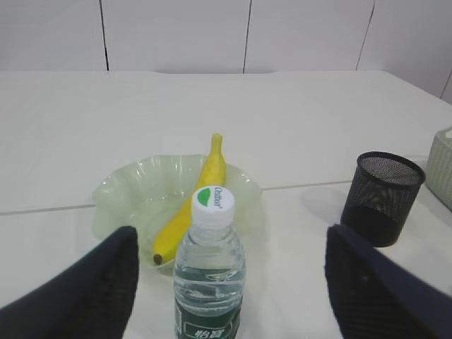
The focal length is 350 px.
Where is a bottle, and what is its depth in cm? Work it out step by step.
Pixel: (209, 282)
Edges: (175, 262), (244, 262)
Size in pixels = 244 - 175 = 69 px
Physical size ~ 5.5 cm
Distance from the camera = focal length * physical size / size in pixels = 350 * 5.5 / 69 = 27.9 cm
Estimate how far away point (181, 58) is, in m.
1.020
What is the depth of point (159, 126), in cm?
73.2
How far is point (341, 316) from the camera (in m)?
0.107
